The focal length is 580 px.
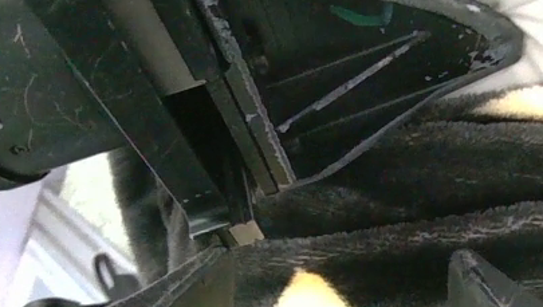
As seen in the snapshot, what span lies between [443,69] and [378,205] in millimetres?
43

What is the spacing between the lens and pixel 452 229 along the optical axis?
158 millimetres

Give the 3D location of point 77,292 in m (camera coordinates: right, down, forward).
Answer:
(-0.201, 0.148, 0.646)

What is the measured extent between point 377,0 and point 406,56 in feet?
0.069

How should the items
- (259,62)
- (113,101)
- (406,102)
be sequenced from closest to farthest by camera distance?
(113,101), (259,62), (406,102)

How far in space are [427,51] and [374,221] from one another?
0.051 m

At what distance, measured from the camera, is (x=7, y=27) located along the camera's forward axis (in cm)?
12.0

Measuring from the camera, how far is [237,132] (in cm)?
13.9

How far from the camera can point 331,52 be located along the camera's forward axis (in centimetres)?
14.8

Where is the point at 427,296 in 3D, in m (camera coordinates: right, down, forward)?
(0.045, 0.041, 0.162)

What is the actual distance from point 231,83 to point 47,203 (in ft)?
2.096

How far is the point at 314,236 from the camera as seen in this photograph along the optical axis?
172 mm

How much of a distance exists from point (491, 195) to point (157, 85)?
0.097 m

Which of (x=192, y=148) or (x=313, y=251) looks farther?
(x=313, y=251)

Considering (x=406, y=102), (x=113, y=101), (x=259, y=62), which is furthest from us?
(x=406, y=102)

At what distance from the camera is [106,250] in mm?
618

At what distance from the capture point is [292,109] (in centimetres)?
15.4

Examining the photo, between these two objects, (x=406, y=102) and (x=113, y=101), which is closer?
(x=113, y=101)

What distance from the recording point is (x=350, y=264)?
0.543 ft

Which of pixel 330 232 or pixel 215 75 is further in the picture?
pixel 330 232

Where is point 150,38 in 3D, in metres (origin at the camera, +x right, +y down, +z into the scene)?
(-0.021, -0.021, 0.112)

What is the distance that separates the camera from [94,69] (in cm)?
11.1

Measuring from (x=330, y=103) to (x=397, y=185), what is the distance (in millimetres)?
31
